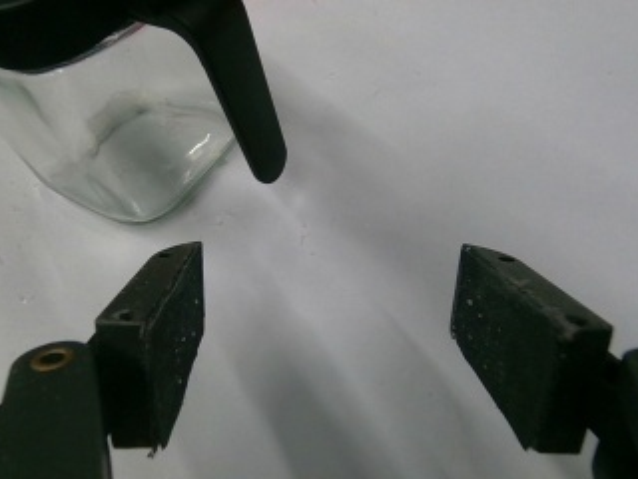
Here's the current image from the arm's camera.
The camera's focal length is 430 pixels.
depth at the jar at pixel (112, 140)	0.180 m
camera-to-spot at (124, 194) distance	0.163 m
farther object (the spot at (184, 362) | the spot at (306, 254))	the spot at (306, 254)
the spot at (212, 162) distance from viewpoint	0.169 m
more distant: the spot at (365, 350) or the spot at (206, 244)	the spot at (206, 244)
